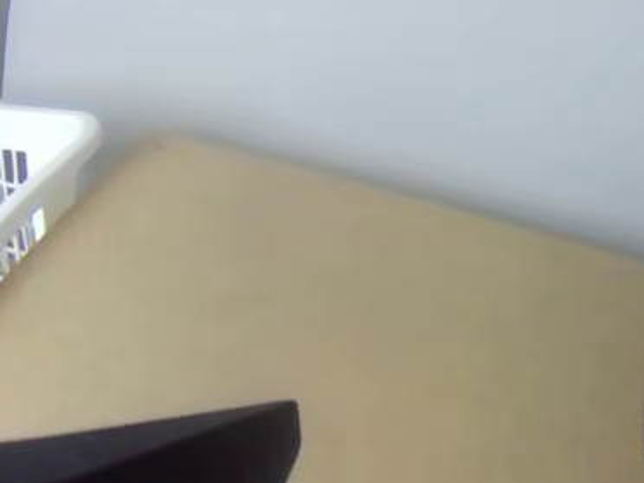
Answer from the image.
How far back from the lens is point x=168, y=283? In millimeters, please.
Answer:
roughly 414 millimeters
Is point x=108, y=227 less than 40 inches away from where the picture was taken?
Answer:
yes
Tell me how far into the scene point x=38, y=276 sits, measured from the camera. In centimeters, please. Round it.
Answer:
roughly 40 centimeters
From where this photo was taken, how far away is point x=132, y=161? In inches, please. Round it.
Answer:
roughly 21 inches
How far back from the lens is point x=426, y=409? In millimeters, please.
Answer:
roughly 353 millimeters
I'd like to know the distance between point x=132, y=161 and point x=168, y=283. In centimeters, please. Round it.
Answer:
roughly 18 centimeters
